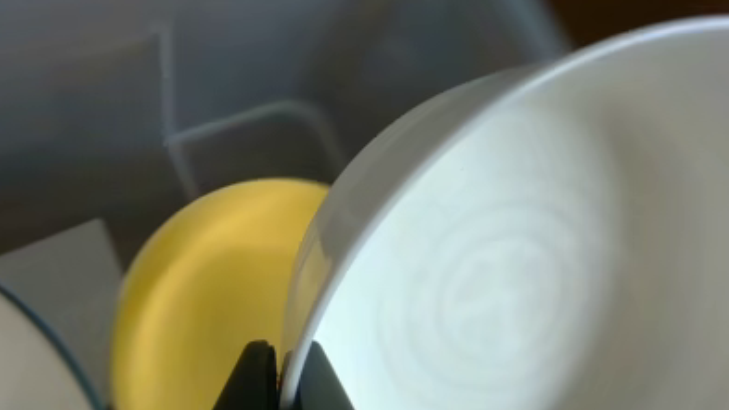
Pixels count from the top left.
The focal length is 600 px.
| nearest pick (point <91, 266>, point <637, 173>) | point <637, 173> |
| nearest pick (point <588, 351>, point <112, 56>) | point <588, 351> |
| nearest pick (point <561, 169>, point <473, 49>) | point <561, 169> |
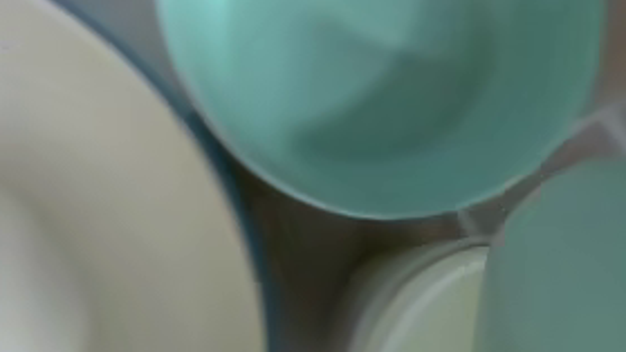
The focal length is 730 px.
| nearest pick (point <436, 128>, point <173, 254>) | point <173, 254> |
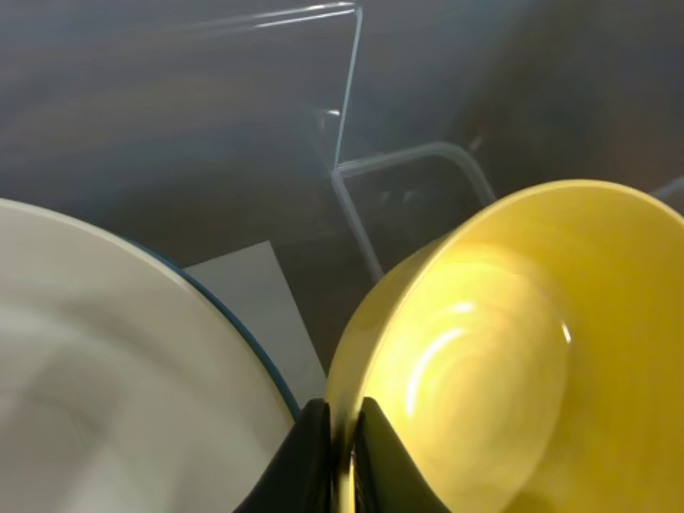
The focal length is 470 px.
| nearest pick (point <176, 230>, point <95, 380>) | point <95, 380> |
